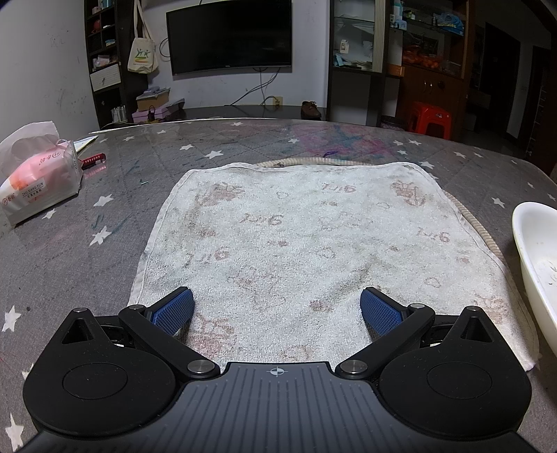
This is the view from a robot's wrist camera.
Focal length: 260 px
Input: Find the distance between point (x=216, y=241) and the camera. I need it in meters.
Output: 0.198 meters, roughly.
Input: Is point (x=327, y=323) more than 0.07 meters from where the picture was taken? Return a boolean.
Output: True
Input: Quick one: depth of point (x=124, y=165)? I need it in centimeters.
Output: About 31.8 centimeters from the camera.
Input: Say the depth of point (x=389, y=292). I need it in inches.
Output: It's 6.3 inches away.
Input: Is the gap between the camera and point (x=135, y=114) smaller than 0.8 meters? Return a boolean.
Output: False
